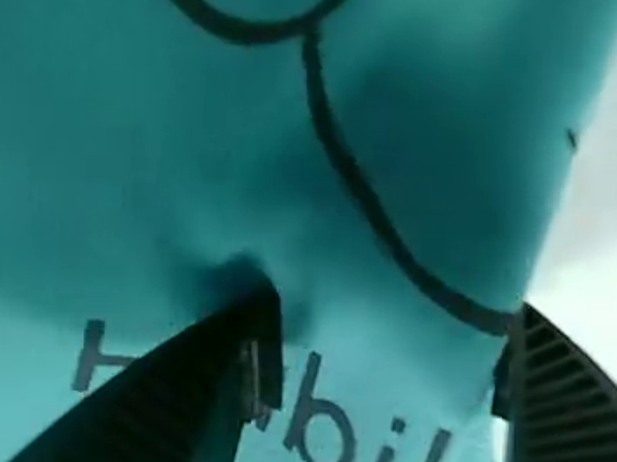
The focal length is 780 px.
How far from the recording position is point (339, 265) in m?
0.122

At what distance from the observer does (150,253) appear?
12.7cm

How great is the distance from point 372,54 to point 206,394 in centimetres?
5.1

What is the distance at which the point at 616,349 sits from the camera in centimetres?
13.7

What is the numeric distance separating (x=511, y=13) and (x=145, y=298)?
73 millimetres

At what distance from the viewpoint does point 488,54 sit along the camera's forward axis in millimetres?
105

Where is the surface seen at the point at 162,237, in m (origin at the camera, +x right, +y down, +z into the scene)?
(-0.023, 0.001, 0.126)

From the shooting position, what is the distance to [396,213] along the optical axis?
0.116m

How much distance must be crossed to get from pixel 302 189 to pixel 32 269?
1.83 inches

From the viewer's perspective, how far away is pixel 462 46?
0.105 metres

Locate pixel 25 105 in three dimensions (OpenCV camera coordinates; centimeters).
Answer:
(-4.1, -1.8, 11.5)

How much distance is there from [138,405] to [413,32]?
6.1cm

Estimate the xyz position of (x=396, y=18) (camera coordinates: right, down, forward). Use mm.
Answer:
(12, -28, 104)

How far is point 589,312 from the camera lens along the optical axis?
134 millimetres

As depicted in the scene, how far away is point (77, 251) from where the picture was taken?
127 millimetres

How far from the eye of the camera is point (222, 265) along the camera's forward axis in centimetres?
12.7

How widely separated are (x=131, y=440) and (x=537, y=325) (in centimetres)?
5.9
